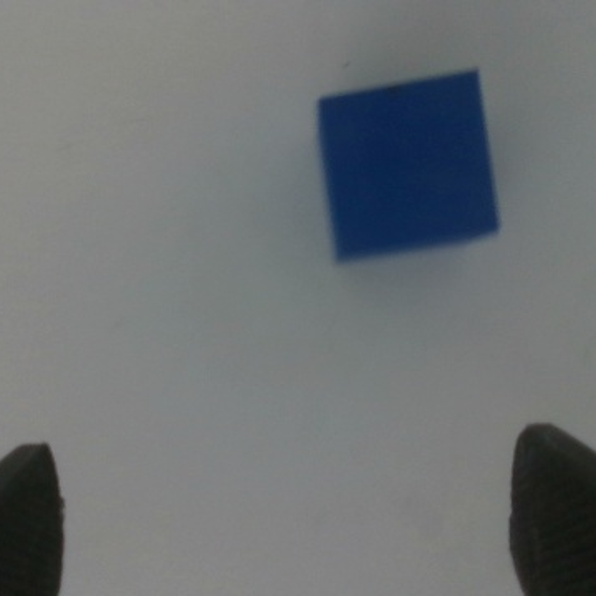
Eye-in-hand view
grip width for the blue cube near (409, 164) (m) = 0.049
